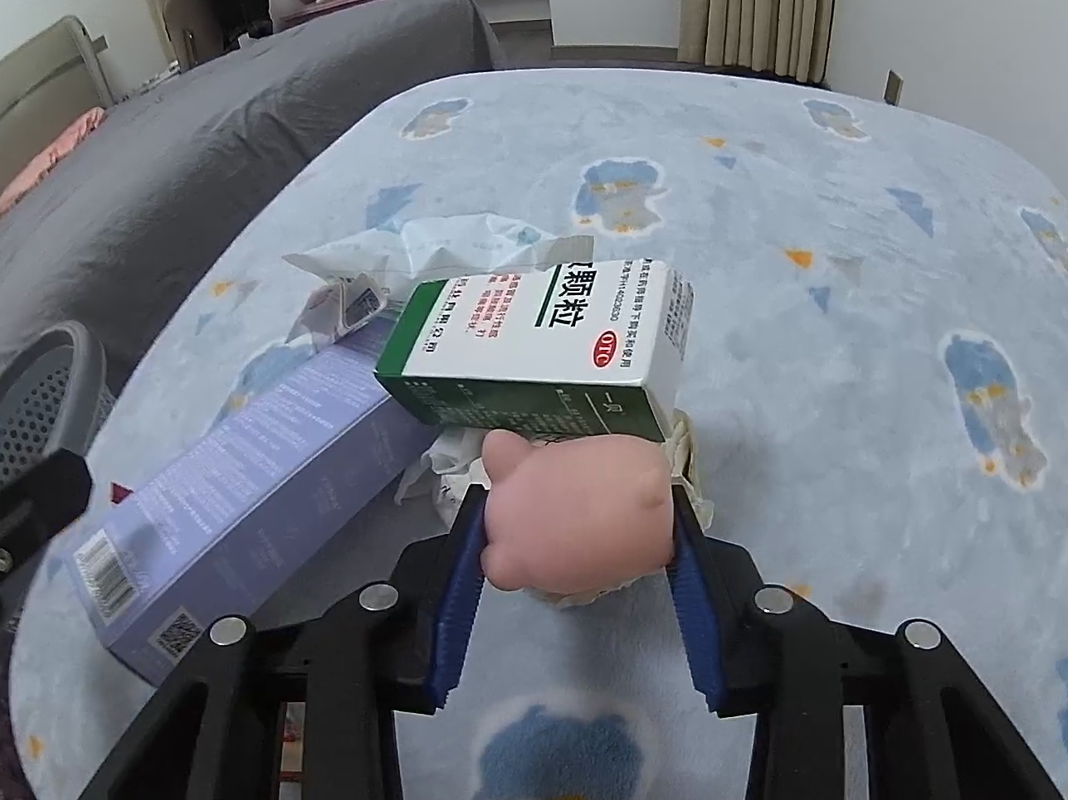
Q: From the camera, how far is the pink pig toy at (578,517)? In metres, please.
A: About 0.094 m
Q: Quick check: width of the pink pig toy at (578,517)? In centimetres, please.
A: About 3.8 cm
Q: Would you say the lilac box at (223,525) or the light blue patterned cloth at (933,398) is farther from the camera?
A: The light blue patterned cloth
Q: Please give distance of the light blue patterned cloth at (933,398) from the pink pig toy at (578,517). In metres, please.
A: About 0.177 m
